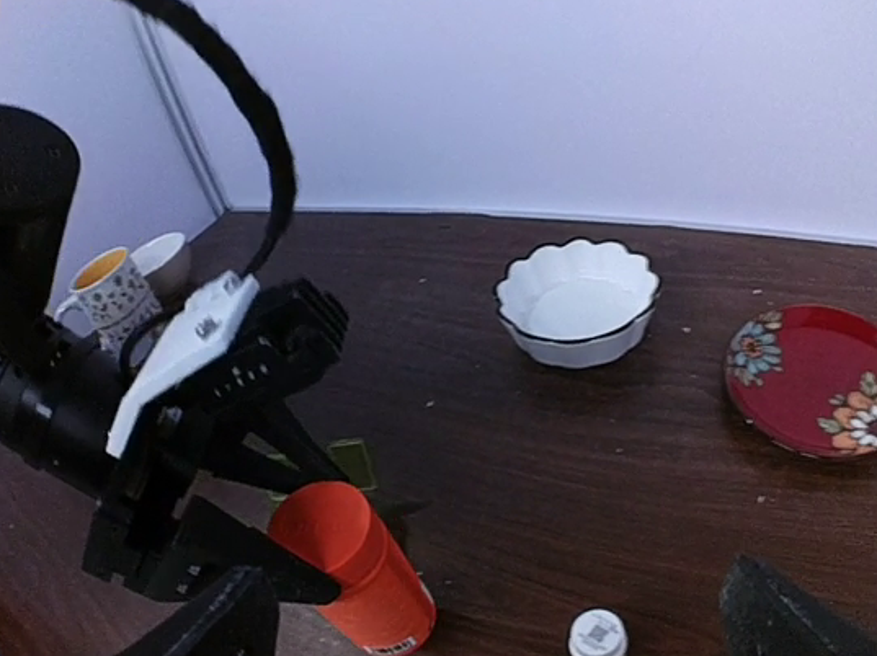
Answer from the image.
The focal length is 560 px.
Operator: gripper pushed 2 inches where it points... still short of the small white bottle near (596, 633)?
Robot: Yes
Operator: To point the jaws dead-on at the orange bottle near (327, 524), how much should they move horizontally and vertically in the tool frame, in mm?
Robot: 73 millimetres to the left, then 89 millimetres down
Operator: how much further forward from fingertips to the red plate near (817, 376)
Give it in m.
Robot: 0.260 metres
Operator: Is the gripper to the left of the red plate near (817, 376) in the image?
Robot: Yes
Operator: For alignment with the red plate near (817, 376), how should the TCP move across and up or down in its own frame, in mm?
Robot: 250 millimetres to the right, then 111 millimetres down
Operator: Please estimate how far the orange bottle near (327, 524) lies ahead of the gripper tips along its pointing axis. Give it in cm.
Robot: 10.3 centimetres
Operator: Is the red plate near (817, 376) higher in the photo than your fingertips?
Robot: Yes
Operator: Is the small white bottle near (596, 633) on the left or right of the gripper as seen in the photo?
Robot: Right
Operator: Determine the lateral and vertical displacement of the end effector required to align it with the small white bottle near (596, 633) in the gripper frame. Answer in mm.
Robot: 51 millimetres to the right, then 155 millimetres down
